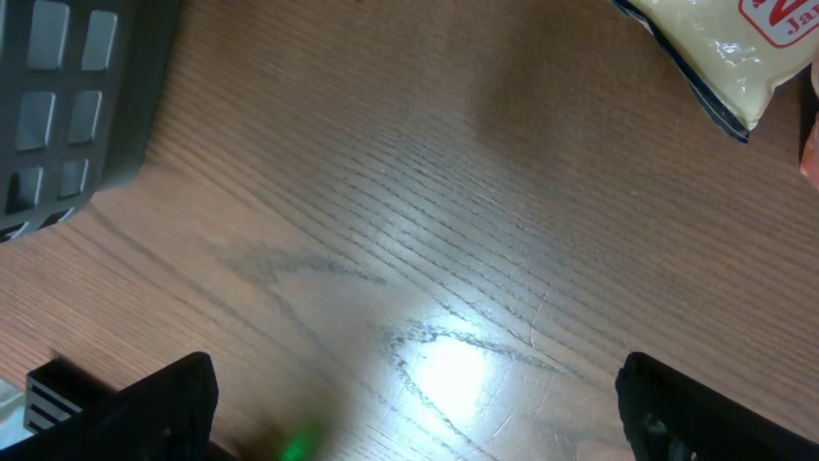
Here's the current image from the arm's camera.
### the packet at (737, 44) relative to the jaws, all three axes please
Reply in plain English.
The gripper-frame move from the fingertips to the packet at (737, 44) is 0.105 meters to the right, 0.068 meters up and 0.074 meters forward.

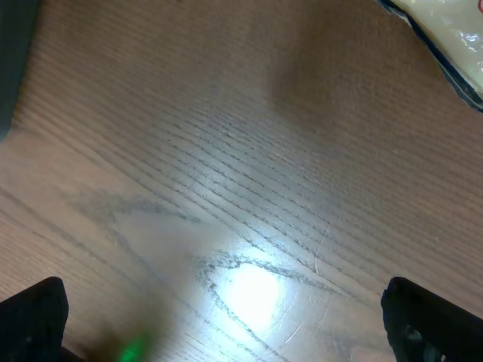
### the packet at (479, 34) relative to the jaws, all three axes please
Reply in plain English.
The gripper-frame move from the fingertips to the packet at (479, 34) is 0.105 meters to the right, 0.068 meters up and 0.074 meters forward.

